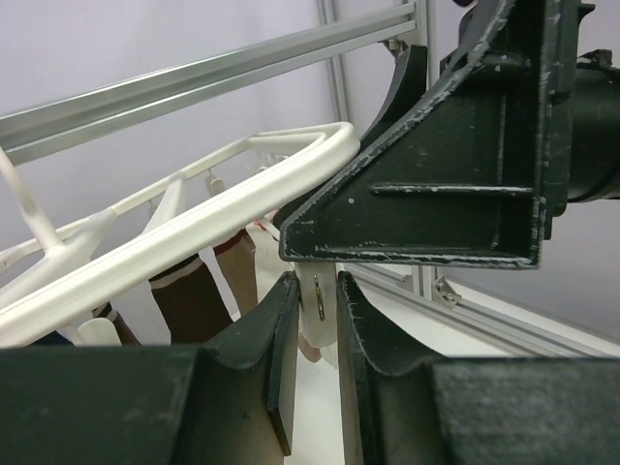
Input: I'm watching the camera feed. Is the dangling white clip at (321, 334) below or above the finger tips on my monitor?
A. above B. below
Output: B.
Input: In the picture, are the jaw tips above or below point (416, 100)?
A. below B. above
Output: A.
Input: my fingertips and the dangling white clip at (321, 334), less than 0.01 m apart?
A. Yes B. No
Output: B.
